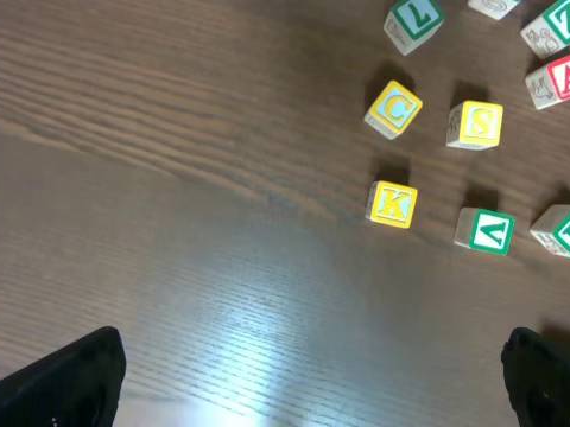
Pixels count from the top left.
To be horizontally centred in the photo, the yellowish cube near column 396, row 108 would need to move left.
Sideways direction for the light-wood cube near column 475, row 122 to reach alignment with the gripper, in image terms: left.
